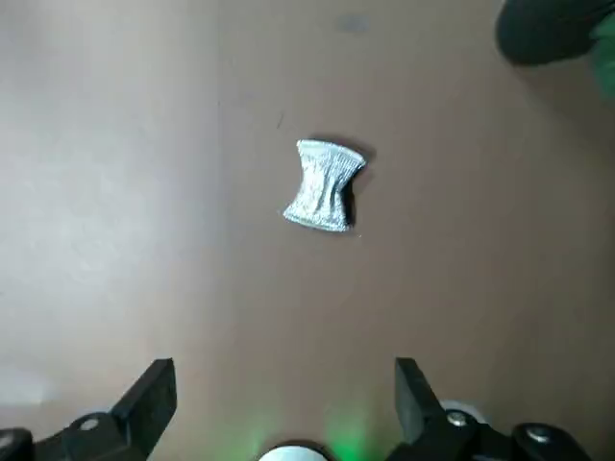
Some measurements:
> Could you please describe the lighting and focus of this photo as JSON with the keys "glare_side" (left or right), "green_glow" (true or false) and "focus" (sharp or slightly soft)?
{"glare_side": "left", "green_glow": true, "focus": "slightly soft"}
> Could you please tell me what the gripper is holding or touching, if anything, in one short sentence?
The gripper doesn't appear to be holding anything.
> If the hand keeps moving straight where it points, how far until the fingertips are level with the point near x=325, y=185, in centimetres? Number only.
36.7
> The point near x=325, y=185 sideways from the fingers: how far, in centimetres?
3.0 to the right
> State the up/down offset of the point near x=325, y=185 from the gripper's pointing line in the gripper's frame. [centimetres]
7.6 up
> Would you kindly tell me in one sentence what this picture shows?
A small, shiny silver item with a pinched middle lies on a plain brownish surface, with black gripper fingers at the bottom of the view and a dark and green object partly visible in the top right corner.
